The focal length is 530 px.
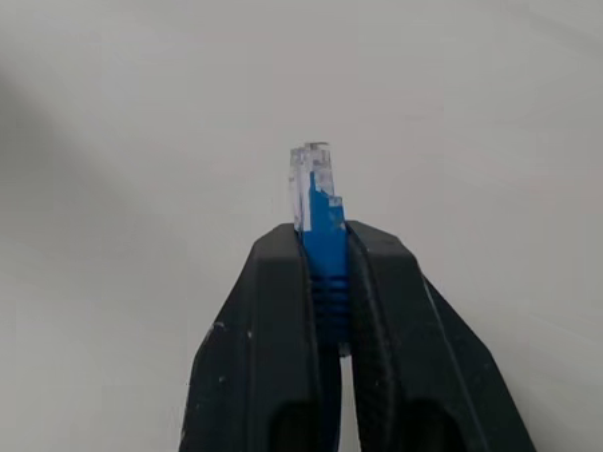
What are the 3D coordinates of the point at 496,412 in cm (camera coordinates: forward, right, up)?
(6.2, 2.2, -2.1)

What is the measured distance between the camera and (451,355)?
2.58 inches

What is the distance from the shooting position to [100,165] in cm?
17.1

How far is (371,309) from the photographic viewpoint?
7.1cm

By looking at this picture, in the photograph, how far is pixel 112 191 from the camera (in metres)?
0.16

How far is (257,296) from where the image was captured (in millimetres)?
72

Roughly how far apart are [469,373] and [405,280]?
1.5cm

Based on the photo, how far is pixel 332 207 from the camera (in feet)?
0.29

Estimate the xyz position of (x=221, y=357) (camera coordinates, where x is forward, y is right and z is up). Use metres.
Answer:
(0.067, -0.010, -0.016)

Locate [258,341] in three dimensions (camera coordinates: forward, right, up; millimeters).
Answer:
(65, -5, -14)

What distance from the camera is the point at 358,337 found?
0.08 m

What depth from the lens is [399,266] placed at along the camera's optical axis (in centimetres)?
7.6

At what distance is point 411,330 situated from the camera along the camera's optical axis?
0.220 ft
